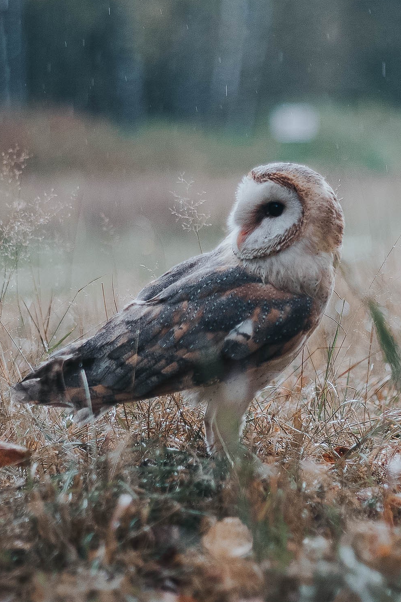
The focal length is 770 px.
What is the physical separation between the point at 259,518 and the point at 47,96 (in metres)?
18.1

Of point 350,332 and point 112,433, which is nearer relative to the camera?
point 112,433

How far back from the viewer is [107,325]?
9.35 ft

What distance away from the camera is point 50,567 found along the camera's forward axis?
2194 mm

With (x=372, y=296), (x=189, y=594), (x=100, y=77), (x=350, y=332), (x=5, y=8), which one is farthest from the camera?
(x=100, y=77)

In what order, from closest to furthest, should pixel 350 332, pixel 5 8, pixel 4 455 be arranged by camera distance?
pixel 4 455 < pixel 350 332 < pixel 5 8

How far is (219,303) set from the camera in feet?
8.62

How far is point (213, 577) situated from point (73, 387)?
0.90 metres

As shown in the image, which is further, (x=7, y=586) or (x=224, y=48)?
(x=224, y=48)

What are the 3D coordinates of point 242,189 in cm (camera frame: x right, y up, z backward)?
(15, 41, -276)

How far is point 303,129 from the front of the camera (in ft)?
47.0

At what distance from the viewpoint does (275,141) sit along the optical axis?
14.4m

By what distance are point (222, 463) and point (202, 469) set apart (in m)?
0.09

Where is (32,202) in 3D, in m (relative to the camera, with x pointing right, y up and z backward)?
(-1.72, 1.02, -7.96)

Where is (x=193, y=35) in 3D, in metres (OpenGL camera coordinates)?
(-0.18, 6.62, -18.73)

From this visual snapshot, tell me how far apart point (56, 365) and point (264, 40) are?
773 inches

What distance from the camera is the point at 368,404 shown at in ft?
11.0

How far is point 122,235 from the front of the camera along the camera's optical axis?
8329 mm

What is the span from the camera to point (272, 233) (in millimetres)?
2670

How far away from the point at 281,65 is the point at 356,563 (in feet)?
68.4

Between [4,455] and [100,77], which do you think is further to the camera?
[100,77]

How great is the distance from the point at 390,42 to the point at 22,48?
11.3 meters

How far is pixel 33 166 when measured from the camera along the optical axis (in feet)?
40.0
